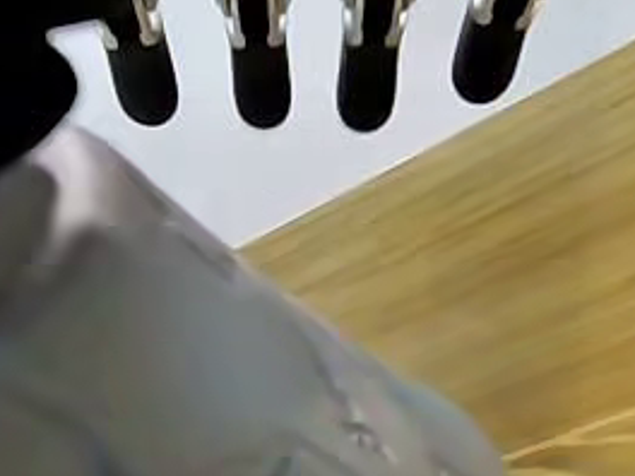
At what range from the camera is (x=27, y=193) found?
7.1cm

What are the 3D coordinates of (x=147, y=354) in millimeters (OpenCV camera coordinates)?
(-18, 12, 77)

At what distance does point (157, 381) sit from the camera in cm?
7.8

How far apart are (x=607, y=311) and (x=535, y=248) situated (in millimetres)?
23

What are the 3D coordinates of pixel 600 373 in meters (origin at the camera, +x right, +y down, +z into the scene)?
(0.070, 0.034, 0.199)

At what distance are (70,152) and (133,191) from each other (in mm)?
11

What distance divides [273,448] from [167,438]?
1.6 cm

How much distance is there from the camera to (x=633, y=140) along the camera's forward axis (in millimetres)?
202

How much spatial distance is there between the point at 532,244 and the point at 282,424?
0.133 meters

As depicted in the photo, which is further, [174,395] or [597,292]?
[597,292]

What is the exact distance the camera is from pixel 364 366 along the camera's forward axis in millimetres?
121

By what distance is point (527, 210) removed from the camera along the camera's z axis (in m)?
0.208

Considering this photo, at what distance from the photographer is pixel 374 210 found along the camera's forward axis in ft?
0.705

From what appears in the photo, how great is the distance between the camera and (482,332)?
0.208 metres

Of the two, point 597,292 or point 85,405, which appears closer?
point 85,405

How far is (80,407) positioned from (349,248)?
0.493 ft

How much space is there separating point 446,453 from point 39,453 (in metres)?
0.073

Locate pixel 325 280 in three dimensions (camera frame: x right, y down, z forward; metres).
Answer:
(0.002, 0.012, 0.216)

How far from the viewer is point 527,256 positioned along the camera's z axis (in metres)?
0.208

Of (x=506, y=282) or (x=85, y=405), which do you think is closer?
(x=85, y=405)

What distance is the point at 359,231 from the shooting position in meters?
0.216
